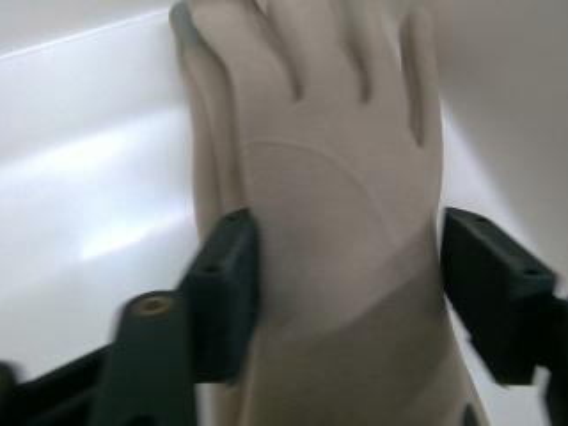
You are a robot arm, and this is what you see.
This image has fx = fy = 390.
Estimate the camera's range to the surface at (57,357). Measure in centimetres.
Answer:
14.0 cm.
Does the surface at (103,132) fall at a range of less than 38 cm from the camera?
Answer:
Yes.
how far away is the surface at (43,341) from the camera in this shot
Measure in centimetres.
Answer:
14.1 cm.
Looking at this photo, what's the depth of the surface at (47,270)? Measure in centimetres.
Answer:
14.8 cm.
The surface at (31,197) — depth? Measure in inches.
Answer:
6.1 in.
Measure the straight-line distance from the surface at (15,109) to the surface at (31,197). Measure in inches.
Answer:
1.5 in.
